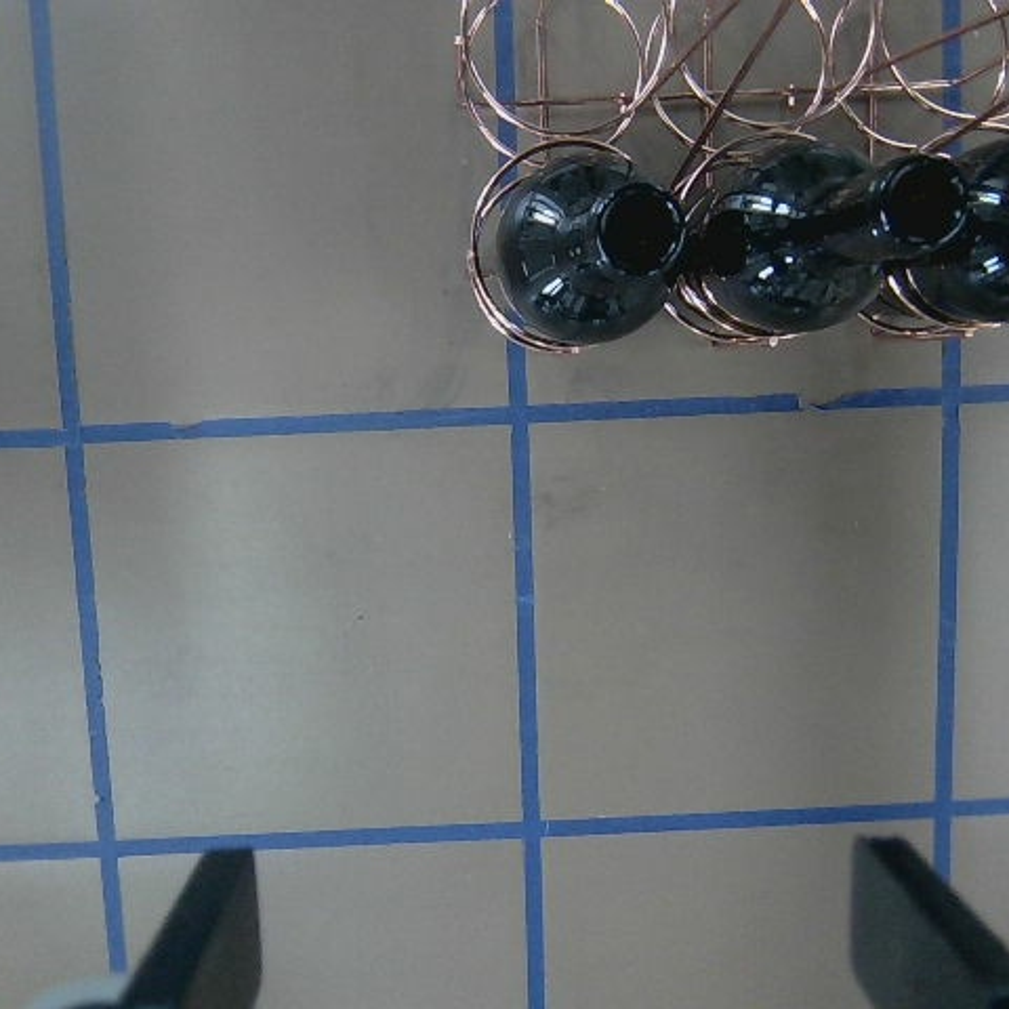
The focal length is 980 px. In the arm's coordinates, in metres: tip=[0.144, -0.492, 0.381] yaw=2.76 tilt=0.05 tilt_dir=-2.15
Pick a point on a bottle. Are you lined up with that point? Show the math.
Bottle: pixel (589, 240)
Spot straight below the gripper: (492, 563)
Gap right in the picture ~ 0.025 m
Gap up in the picture ~ 0.126 m
Picture right, in the arm's axes = (cos(yaw), sin(yaw)) = (cos(2.76), sin(2.76)) = (-0.928, 0.372)
Picture up, in the arm's axes = (-sin(yaw), cos(yaw)) = (-0.372, -0.928)
Move = gap right * picture right + gap up * picture up = 0.025 * (-0.928, 0.372) + 0.126 * (-0.372, -0.928) = (-0.070, -0.108) m
New position = tip + move = (0.144, -0.492) + (-0.070, -0.108) = (0.074, -0.600) m
Length of the move = sqrt((-0.070)**2 + (-0.108)**2) = 0.129 m
Lined up (within 0.02 m)? 0.129 >= 0.02, so no
